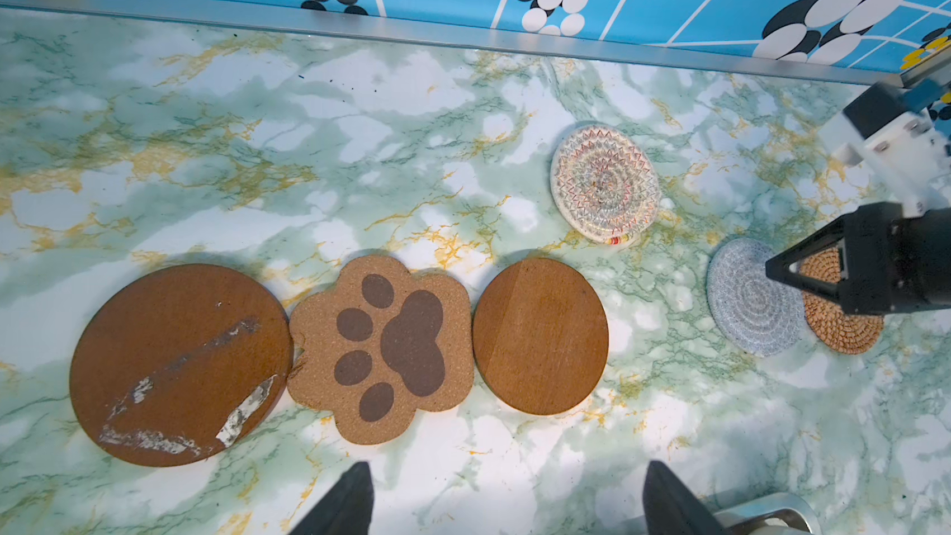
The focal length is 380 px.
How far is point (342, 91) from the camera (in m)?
0.298
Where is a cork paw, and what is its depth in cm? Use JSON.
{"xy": [380, 332], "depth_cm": 26.4}
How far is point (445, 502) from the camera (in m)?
0.256
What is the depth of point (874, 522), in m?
0.340
